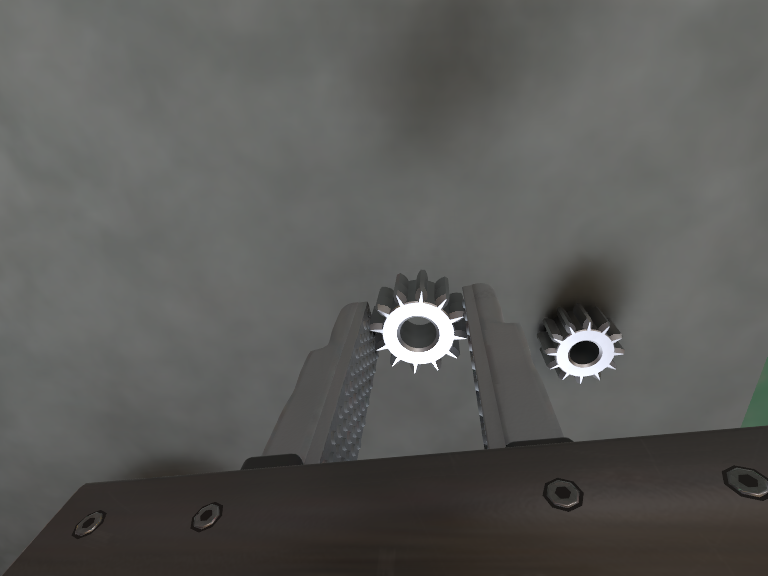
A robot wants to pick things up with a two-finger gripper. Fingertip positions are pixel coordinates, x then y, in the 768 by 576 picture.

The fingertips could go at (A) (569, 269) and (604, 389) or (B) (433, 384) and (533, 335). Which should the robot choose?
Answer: A

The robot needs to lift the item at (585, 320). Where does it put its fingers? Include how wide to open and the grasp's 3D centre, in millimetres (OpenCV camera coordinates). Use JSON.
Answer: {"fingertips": [[520, 361], [635, 309]], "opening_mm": 56, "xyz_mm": [90, 23, 196]}

